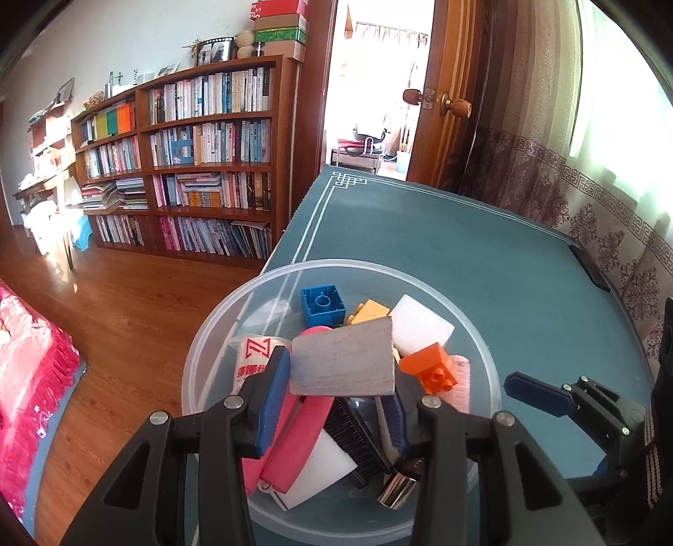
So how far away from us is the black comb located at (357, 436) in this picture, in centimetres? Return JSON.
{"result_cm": 13.4}

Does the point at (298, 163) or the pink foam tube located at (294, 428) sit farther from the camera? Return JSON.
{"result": "point at (298, 163)"}

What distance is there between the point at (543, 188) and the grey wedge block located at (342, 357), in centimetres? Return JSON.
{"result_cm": 81.9}

